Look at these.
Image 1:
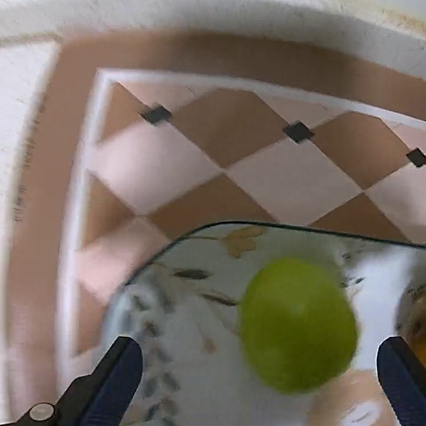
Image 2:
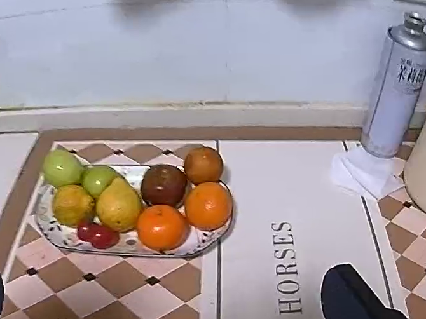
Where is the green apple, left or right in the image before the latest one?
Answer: right
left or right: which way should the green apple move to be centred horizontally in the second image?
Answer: right
